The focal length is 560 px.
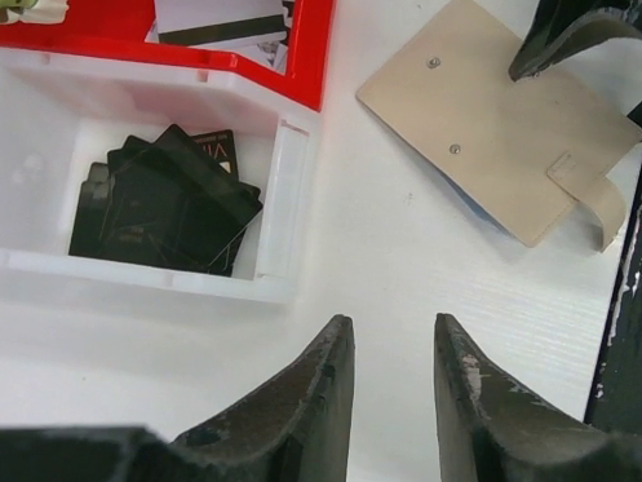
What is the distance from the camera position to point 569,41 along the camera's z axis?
0.264m

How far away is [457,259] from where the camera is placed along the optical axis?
35.6cm

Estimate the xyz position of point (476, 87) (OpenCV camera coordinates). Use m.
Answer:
(0.105, -0.104, 0.369)

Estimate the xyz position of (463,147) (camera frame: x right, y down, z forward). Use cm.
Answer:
(9.4, -6.1, 35.9)

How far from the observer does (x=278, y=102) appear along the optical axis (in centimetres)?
33.3

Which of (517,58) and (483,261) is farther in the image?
(483,261)

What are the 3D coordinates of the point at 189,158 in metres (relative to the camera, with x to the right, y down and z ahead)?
(-0.084, -0.054, 0.381)

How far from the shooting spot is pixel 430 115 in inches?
14.59

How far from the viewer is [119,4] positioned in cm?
41.3

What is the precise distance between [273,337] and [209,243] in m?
0.073

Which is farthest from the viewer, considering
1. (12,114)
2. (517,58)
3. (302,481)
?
(12,114)

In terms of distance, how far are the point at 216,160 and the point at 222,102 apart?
0.170ft

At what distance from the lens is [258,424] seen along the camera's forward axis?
81 mm

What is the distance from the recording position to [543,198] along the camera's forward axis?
0.326m

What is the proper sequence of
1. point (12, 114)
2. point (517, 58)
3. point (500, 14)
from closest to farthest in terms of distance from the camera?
1. point (517, 58)
2. point (12, 114)
3. point (500, 14)

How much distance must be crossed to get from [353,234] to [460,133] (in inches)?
3.83

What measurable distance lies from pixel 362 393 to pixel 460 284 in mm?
94

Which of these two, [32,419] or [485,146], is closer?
[485,146]

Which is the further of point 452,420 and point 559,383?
point 559,383

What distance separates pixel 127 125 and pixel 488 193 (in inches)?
9.72

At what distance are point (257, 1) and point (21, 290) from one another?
249 millimetres

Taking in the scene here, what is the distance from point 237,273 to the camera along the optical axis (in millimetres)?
372

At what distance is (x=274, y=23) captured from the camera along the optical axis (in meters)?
0.388
